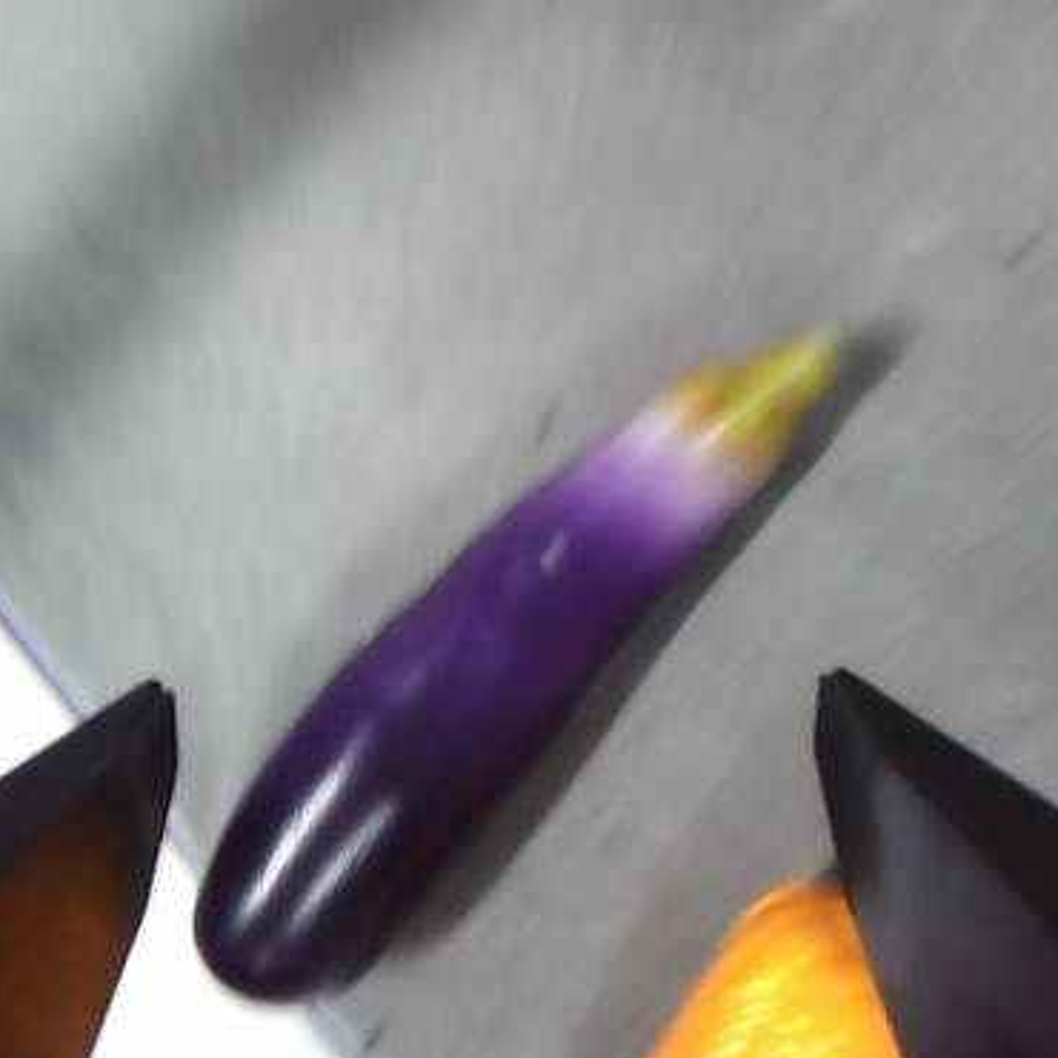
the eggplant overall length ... 0.186 m
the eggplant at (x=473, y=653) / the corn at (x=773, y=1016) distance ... 0.097 m
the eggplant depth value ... 0.293 m
